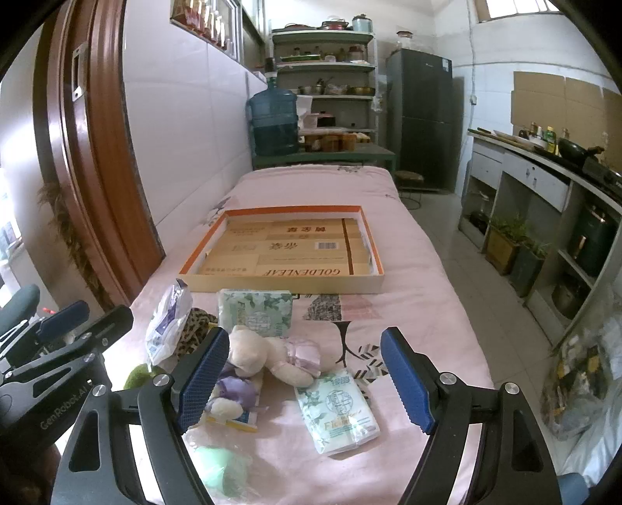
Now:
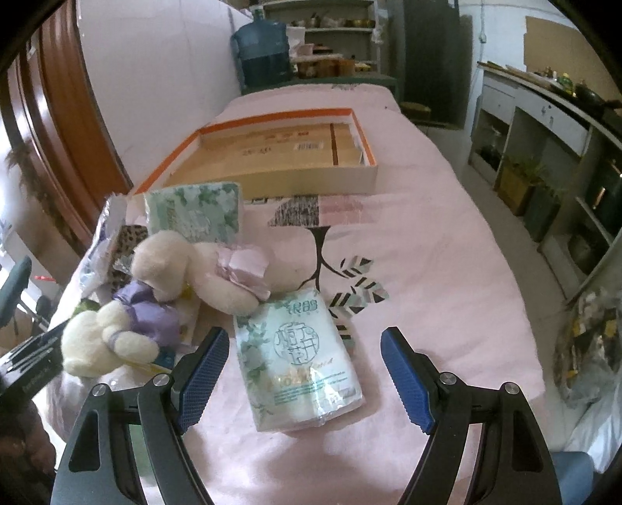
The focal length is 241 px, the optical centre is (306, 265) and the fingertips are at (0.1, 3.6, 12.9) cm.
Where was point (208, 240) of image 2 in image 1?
[272, 334]
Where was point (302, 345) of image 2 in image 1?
[342, 403]
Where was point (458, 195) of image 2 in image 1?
[443, 288]
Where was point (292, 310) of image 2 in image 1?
[334, 383]
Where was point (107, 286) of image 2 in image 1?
[173, 357]
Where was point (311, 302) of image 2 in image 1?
[345, 377]
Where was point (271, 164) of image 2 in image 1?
[298, 263]
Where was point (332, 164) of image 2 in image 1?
[348, 266]
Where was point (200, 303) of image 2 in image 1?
[267, 377]
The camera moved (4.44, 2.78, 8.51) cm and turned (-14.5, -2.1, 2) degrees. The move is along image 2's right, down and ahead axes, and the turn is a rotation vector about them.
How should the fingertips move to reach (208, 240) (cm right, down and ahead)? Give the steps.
Same point in image 1: (272, 334)
Lens distortion: small
With the camera's turn undone = (272, 334) rotated by (14.5, 2.1, -2) degrees = (283, 272)
Disparity in x = 283 - 208 = 75 px
Pixels from centre = 283 - 306 = -23 px
Depth = (focal length * move right - pixels from centre * move ahead) / disparity = (241 * 4.44 - (-23) * 8.51) / 75 = (1070.04 - (-195.73)) / 75 = 1265.77 / 75 = 16.9 cm
Right of the camera ~ -7.4 cm
Down from the camera ~ -1.9 cm
From the fingertips = (right, down, depth) - fingertips = (-7.4, -1.9, 16.9) - (0.1, 3.6, 12.9) = (-7.5, -5.5, 4.0) cm
Between the fingers? no
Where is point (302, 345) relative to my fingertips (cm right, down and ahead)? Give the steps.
Same point in image 1: (342, 403)
Lens distortion: too large to triangulate
Estimated depth ~ 12.2 cm
Right of the camera ~ -0.2 cm
Down from the camera ~ 4.2 cm
From the fingertips = (right, down, depth) - fingertips = (-0.2, 4.2, 12.2) - (0.1, 3.6, 12.9) = (-0.3, 0.6, -0.7) cm
Between the fingers? yes
